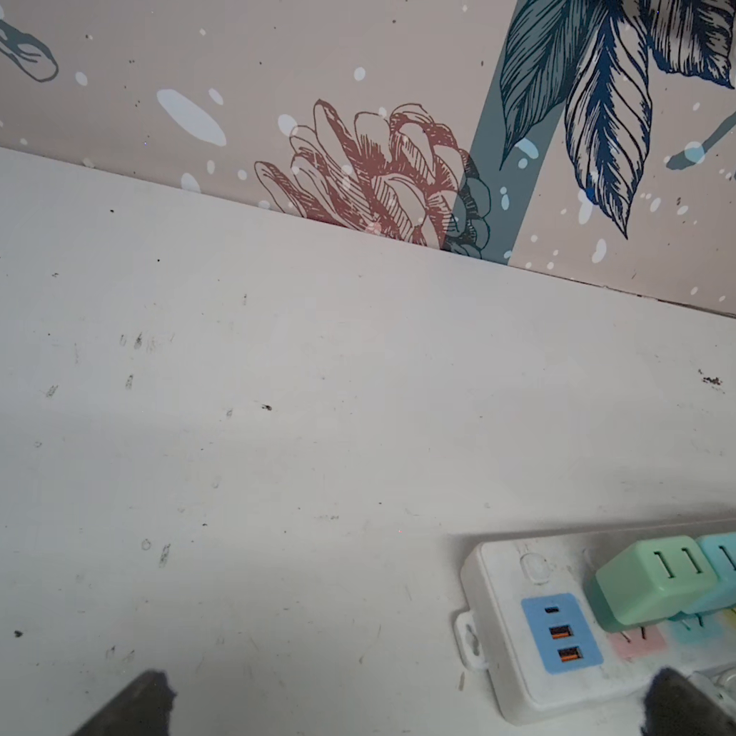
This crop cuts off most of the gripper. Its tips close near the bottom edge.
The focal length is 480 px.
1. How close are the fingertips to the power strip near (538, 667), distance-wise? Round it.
15cm
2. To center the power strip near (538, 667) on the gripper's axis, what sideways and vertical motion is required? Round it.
6cm to the right, 11cm down
